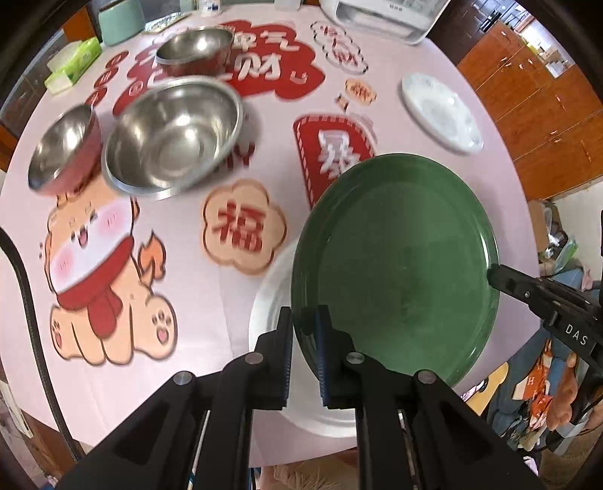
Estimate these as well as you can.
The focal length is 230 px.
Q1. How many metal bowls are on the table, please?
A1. Three metal bowls

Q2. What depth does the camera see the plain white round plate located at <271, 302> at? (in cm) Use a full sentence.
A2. The estimated depth of the plain white round plate located at <271, 302> from the camera is 20.2 cm.

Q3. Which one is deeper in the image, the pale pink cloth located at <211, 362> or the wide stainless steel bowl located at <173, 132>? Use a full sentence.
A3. When the wide stainless steel bowl located at <173, 132> and the pale pink cloth located at <211, 362> are compared by camera distance, the farther is the wide stainless steel bowl.

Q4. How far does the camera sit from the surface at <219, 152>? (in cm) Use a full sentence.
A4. The distance between the lens and the surface at <219, 152> is 18.8 cm.

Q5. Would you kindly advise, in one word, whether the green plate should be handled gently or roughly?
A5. Gently

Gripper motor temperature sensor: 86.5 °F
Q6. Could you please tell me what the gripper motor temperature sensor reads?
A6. The gripper motor temperature sensor reads 86.5 °F.

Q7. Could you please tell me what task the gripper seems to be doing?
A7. Moving a green plate

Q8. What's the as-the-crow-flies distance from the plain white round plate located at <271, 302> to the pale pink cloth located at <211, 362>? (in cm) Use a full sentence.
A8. The real-world distance between the plain white round plate located at <271, 302> and the pale pink cloth located at <211, 362> is approximately 8.4 cm.

